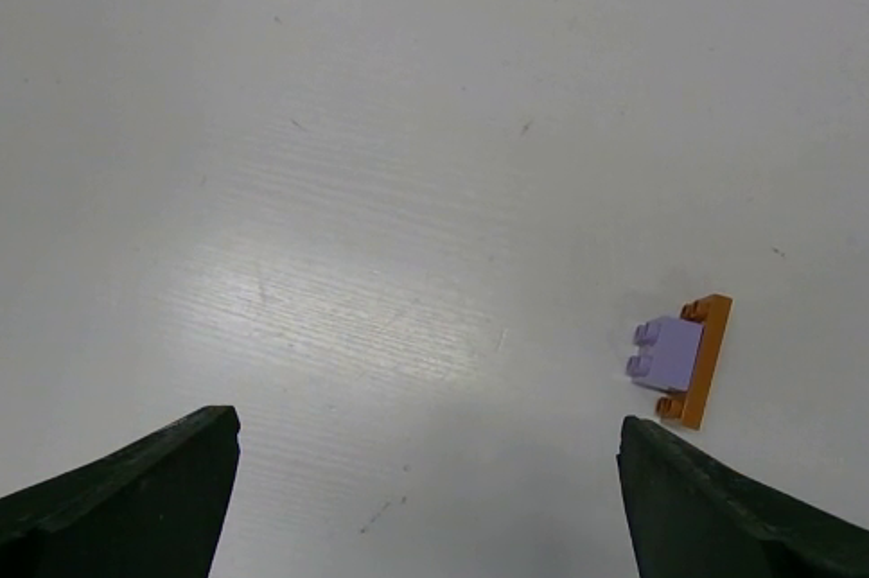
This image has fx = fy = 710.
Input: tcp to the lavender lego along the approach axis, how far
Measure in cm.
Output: 12.7 centimetres
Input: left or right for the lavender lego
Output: Right
